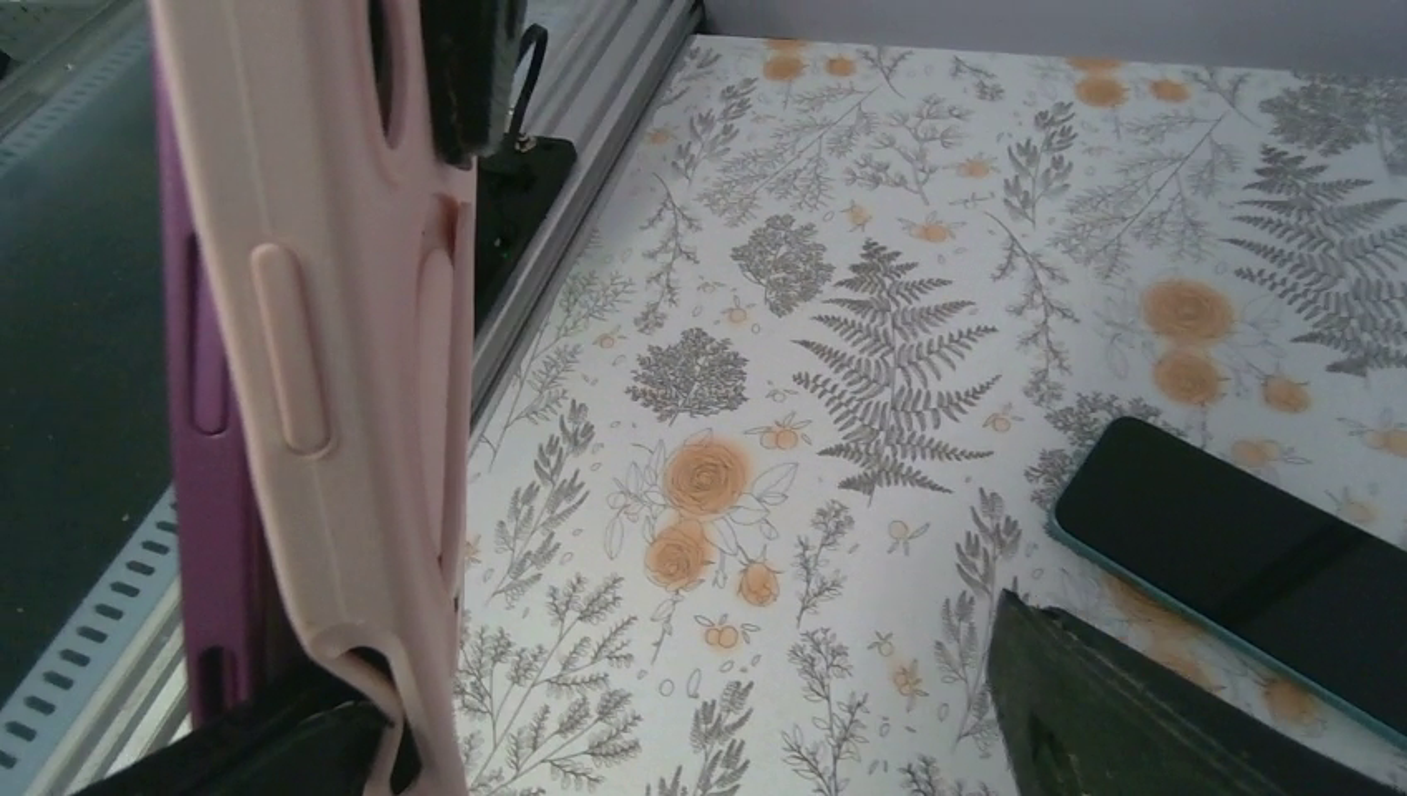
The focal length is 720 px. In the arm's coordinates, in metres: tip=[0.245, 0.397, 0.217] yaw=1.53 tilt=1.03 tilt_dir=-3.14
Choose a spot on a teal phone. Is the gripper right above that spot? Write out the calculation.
Teal phone: at (1253, 563)
Where the gripper would land: (770, 793)
Offset right in the image ≈ 0.193 m
Offset up in the image ≈ 0.078 m
Image right, in the arm's axes = (cos(yaw), sin(yaw)) = (cos(1.53), sin(1.53)) = (0.041, 0.999)
Image up, in the arm's axes = (-sin(yaw), cos(yaw)) = (-0.999, 0.041)
Move = offset right × image right + offset up × image up = 0.193 × (0.041, 0.999) + 0.078 × (-0.999, 0.041) = (-0.070, 0.196) m
New position = tip + move = (0.245, 0.397) + (-0.070, 0.196) = (0.175, 0.593) m
Length of the move = √((-0.070)² + 0.196²) = 0.208 m
Lined up (within 0.02 m)? 0.208 ≥ 0.02, so no
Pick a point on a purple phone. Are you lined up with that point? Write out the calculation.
Purple phone: at (241, 645)
Where the gripper would land: (770, 793)
Offset right in the image ≈ -0.045 m
Offset up in the image ≈ -0.006 m (as if seen from straight overhead; perspective puts the point's pixel above the landing spot)
Image right, in the arm's axes = (cos(yaw), sin(yaw)) = (cos(1.53), sin(1.53)) = (0.041, 0.999)
Image up, in the arm's axes = (-sin(yaw), cos(yaw)) = (-0.999, 0.041)
Move = offset right × image right + offset up × image up = -0.045 × (0.041, 0.999) + (-0.006) × (-0.999, 0.041) = (0.004, -0.045) m
New position = tip + move = (0.245, 0.397) + (0.004, -0.045) = (0.249, 0.352) m
Length of the move = √(0.004² + (-0.045)²) = 0.045 m
Lined up (within 0.02 m)? 0.045 ≥ 0.02, so no
